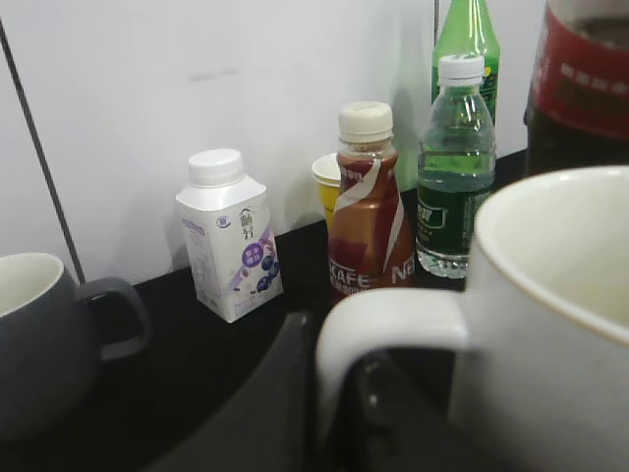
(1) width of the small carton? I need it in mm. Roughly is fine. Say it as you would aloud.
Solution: sixty-six millimetres
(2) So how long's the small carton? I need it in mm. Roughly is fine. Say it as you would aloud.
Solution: one hundred twenty-five millimetres
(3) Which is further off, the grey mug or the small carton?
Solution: the small carton
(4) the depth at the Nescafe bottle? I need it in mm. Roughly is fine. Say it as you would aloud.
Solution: two hundred eighty-seven millimetres
